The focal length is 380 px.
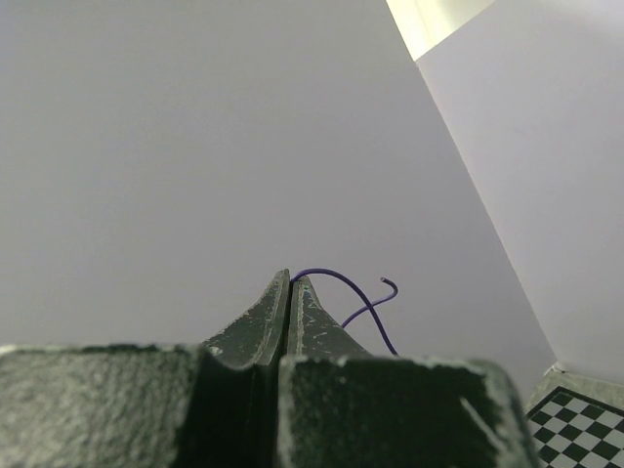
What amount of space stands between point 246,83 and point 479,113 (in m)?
0.525

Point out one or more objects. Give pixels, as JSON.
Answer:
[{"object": "dark cable", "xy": [324, 271]}]

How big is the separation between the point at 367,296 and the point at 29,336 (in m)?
0.581

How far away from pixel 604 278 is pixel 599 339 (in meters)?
0.178

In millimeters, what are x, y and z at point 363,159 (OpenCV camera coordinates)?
(110, -157, 814)

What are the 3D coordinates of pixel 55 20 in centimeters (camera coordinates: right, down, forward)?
(-39.4, -32.8, 58.1)

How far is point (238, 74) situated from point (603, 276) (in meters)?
0.860

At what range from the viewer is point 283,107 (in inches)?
29.16

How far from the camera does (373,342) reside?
2.618ft

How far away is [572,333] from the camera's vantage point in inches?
37.20

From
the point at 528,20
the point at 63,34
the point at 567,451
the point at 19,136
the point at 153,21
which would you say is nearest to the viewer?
the point at 19,136

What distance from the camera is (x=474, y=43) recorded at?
0.794 meters

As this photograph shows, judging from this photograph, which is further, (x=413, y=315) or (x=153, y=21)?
(x=413, y=315)

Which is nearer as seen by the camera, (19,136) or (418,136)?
(19,136)

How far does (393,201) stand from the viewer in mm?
840

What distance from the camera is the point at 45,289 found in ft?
1.811

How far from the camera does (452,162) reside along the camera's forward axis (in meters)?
0.923

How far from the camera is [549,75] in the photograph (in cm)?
71.6
